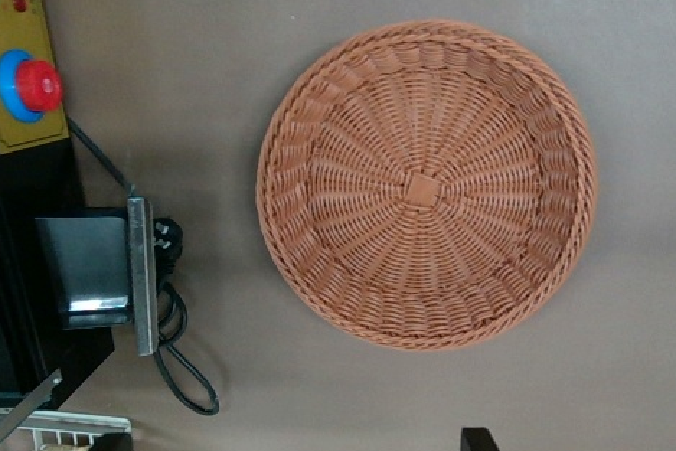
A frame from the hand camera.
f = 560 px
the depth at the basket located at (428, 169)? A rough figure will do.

I'd estimate 51 cm.

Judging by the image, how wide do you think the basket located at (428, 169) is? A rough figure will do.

That'd be about 29 cm.

